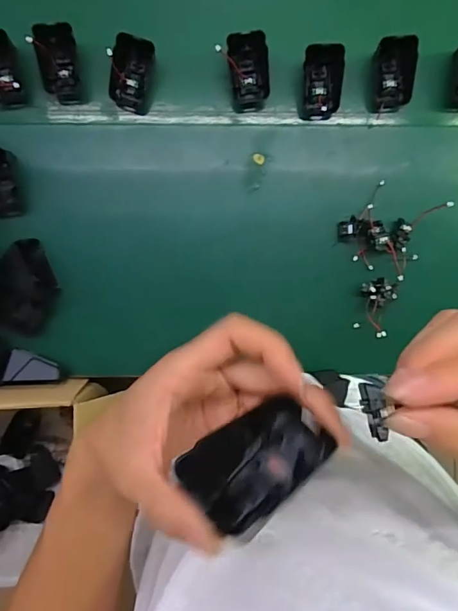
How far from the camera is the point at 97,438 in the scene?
0.797 feet

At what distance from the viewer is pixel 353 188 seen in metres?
0.525

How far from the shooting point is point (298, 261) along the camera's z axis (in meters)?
0.526

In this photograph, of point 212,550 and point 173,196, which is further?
point 173,196

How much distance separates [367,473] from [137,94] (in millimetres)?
465

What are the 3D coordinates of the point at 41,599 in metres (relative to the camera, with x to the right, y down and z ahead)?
(-0.117, 0.183, 0.277)

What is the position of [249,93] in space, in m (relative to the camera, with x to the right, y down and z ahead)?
(0.023, -0.245, 0.514)

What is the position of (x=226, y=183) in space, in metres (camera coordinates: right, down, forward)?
(-0.003, -0.143, 0.522)

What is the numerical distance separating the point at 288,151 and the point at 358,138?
8.3 centimetres

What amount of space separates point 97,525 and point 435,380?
0.222 metres

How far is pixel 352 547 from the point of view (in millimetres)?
240

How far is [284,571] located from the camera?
0.791ft

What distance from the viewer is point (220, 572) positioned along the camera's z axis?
10.04 inches

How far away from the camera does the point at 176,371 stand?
8.64 inches

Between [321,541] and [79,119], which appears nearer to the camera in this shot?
[321,541]

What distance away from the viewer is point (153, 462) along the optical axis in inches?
8.33

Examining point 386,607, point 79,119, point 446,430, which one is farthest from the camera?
point 79,119

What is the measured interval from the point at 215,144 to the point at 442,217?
280mm

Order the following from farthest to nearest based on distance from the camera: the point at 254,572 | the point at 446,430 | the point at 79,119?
the point at 79,119
the point at 254,572
the point at 446,430

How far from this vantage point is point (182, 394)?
0.224 m

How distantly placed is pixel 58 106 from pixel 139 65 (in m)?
0.105

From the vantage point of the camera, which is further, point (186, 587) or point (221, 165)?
point (221, 165)

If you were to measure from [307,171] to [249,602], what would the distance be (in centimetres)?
43.7
